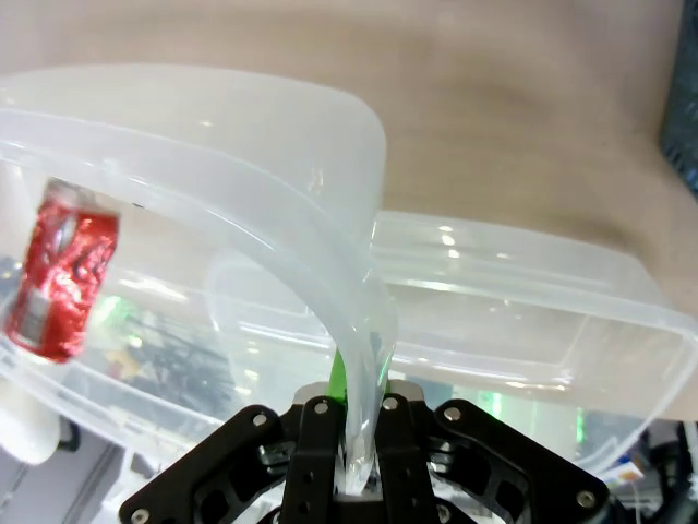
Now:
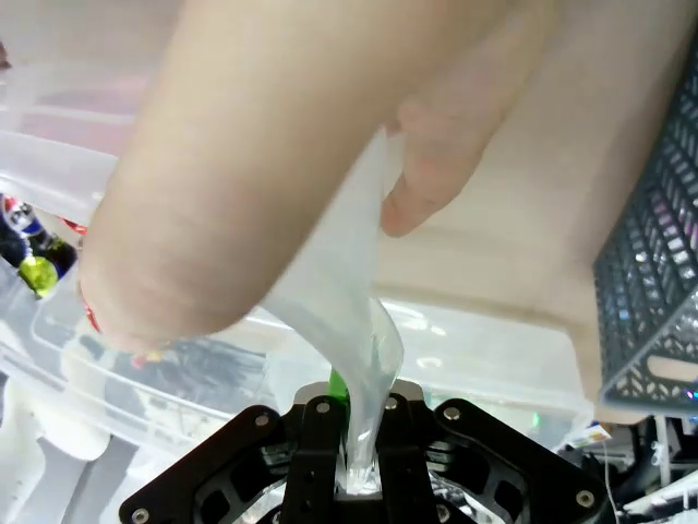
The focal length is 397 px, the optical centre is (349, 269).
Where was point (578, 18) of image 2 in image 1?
out of view
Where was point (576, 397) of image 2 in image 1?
[677, 320]
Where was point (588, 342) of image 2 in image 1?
[661, 279]
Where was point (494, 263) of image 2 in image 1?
[531, 137]
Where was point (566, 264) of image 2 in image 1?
[626, 136]
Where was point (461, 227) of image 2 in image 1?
[481, 77]
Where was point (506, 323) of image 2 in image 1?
[555, 247]
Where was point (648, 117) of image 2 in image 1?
out of view
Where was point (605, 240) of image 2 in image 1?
[668, 96]
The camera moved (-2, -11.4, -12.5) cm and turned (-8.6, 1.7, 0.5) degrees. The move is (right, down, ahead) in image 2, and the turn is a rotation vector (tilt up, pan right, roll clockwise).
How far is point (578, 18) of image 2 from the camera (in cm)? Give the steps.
Same point in image 1: out of view, so can't triangulate
Depth by eye ≈ 18.1 cm
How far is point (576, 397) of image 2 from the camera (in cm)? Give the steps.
Same point in image 1: (677, 320)
Lens distortion: too large to triangulate
Depth by eye ≈ 30.4 cm
